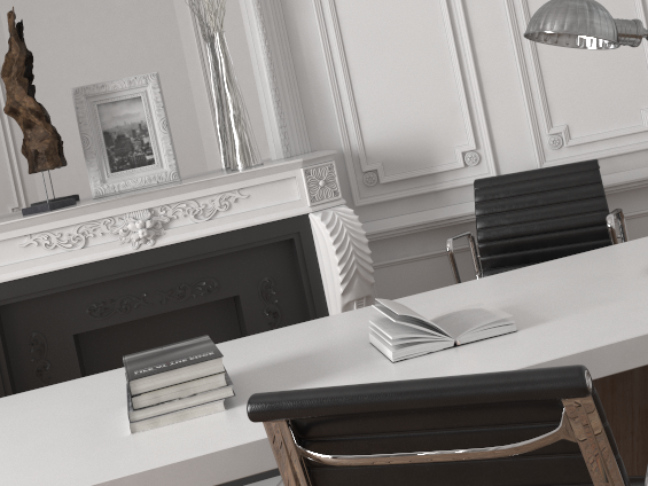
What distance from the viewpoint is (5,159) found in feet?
12.6

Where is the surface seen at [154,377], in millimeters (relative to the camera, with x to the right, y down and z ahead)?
(-332, 260, 2033)

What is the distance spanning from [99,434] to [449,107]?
2376 millimetres

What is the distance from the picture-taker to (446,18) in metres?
3.99

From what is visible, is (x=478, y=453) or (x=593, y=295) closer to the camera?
(x=478, y=453)

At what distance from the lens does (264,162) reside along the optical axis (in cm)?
404

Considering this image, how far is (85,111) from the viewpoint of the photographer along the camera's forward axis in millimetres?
3846

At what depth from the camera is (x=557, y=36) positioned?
2.47 metres

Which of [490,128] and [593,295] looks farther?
[490,128]

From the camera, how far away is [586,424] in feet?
4.28

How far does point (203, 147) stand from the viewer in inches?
157

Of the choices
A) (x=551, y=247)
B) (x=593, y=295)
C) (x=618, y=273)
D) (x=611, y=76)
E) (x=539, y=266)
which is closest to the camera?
(x=593, y=295)

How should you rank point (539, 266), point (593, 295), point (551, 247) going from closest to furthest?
point (593, 295)
point (539, 266)
point (551, 247)

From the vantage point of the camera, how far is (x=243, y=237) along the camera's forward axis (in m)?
3.65

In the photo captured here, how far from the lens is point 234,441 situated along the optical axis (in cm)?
185

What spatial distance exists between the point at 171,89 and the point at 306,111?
0.55 m

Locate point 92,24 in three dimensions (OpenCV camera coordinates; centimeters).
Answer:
(-89, -84, 385)

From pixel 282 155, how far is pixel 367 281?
2.21 ft

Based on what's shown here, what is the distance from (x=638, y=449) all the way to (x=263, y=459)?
1.03 meters

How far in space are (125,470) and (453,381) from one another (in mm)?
744

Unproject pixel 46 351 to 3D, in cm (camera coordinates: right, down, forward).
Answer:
(-98, 38, 367)

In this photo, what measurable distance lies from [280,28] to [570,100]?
1.20 metres

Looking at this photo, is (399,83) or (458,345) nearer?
(458,345)
